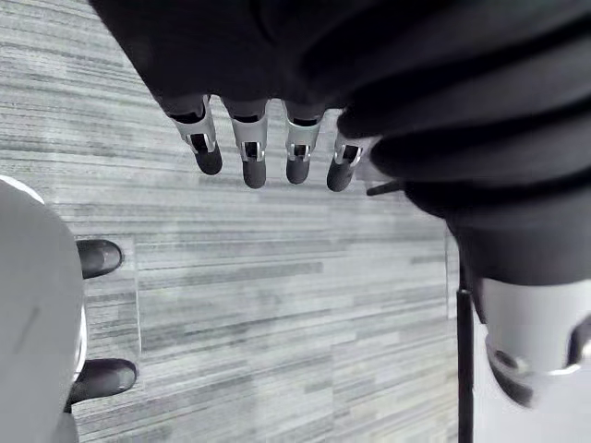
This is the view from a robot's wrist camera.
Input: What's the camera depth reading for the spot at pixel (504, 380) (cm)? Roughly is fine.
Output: 13 cm
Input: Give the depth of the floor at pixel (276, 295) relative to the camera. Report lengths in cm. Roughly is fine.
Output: 68 cm
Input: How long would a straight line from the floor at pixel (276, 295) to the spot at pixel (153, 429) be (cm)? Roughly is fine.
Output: 36 cm
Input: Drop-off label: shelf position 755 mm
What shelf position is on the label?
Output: 755 mm
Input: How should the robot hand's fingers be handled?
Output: gently, without bending them backwards
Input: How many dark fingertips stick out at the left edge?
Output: There are two dark fingertips.
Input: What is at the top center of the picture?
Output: a dark robotic hand
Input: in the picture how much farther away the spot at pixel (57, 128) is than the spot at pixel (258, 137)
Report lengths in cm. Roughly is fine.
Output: 35 cm
